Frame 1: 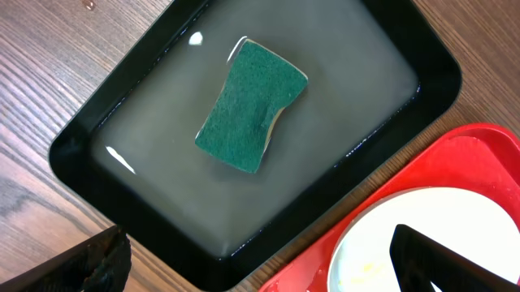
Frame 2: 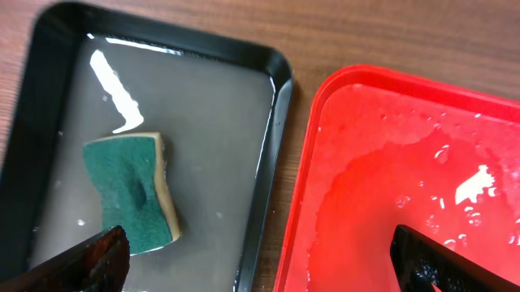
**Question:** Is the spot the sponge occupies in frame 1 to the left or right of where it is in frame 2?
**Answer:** Right

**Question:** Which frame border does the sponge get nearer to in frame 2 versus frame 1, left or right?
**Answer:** Left

